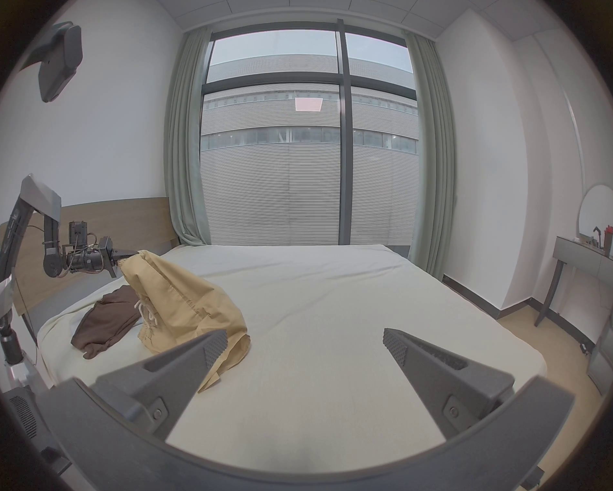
Question: distance camera point (268, 193)
Give it in meters. Round it.
Answer: 1.5

Question: Find out if point (162, 271) is farther than 0.9 meters from the camera
(Y/N)
Answer: N.

Question: Which object has the greater depth, point (266, 154) or point (414, 303)?
Answer: point (266, 154)

Question: what depth is point (397, 201) at
Give it in meters. Round it.
Answer: 1.5

Question: Which sits closer to the camera, point (356, 374) or point (193, 216), in this frame?
Answer: point (356, 374)

